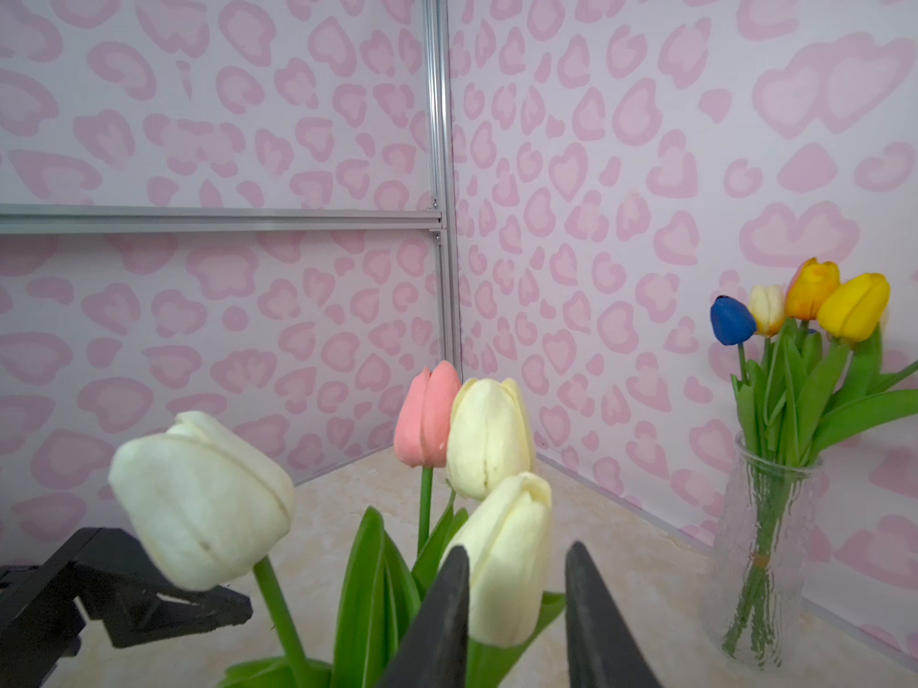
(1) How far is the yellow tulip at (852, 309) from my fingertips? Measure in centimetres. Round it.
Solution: 30 cm
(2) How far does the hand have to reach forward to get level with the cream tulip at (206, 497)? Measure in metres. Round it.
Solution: 0.01 m
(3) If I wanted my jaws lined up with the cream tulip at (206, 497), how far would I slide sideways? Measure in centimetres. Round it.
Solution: Left: 8 cm
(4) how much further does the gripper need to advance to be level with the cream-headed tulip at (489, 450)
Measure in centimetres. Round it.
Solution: 5 cm
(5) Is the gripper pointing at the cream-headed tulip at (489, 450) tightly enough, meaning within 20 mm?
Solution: Yes
